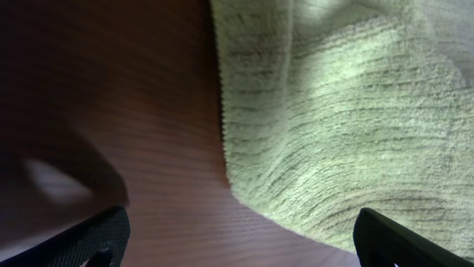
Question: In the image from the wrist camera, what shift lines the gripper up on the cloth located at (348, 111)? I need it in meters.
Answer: Just 0.070 meters right and 0.018 meters up.

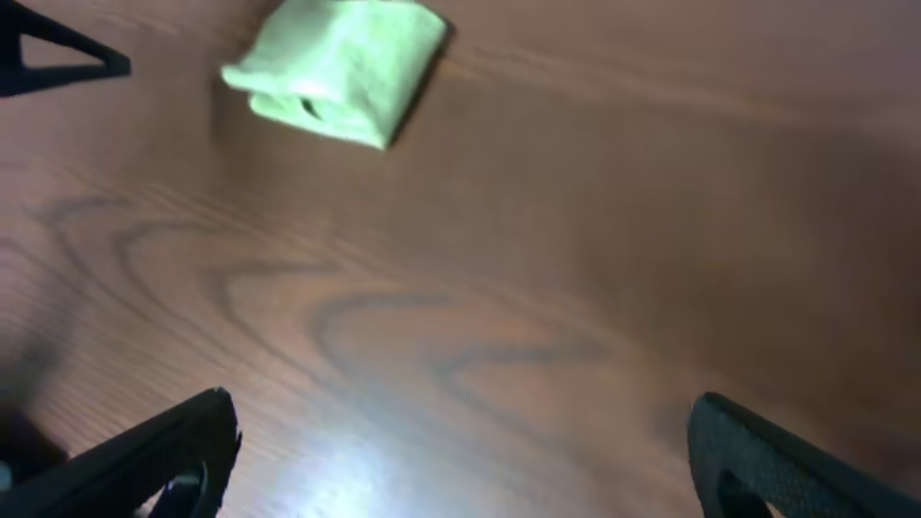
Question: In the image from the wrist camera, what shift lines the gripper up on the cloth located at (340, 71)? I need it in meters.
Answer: Just 0.087 meters left and 0.054 meters up.

